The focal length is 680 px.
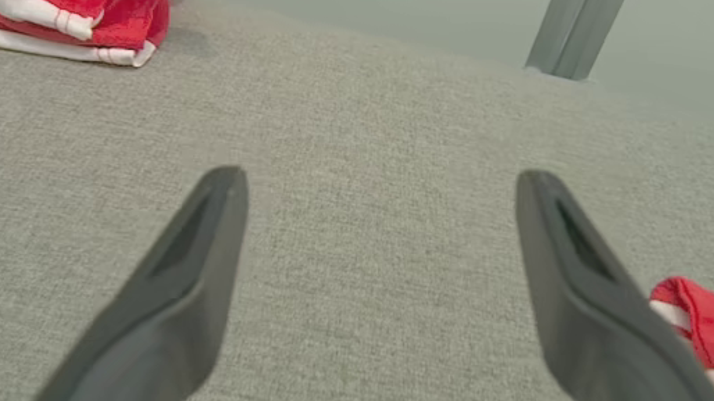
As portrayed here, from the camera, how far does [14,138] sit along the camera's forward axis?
10.80 inches

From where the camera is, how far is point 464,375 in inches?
8.98

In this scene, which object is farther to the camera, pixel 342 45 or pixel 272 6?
pixel 272 6

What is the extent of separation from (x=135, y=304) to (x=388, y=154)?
0.240 m

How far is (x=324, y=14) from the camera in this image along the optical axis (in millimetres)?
732

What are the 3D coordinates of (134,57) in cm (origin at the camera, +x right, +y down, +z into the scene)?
(-11.2, -7.2, 33.5)

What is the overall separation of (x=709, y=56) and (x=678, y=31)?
49 mm

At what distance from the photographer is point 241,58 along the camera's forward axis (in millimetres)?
361

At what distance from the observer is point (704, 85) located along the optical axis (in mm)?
761

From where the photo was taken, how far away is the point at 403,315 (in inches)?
9.51

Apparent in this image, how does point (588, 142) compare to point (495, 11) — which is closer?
point (588, 142)

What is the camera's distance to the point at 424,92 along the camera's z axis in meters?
0.377

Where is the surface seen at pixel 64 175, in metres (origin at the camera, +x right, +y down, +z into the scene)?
(-0.113, -0.010, 0.262)

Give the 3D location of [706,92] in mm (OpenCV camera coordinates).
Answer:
(400, -125, 764)

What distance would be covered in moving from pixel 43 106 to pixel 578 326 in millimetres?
275

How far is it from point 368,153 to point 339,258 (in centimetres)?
7.3

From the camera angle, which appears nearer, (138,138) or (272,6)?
(138,138)

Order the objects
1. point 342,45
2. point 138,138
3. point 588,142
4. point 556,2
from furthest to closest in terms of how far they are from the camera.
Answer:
point 556,2 → point 342,45 → point 588,142 → point 138,138

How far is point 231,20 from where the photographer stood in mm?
408

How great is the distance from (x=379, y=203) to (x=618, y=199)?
12.4 centimetres

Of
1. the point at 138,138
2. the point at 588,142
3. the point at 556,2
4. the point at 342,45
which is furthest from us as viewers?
the point at 556,2

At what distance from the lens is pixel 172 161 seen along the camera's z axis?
28.1 centimetres

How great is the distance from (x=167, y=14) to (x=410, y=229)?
192 millimetres
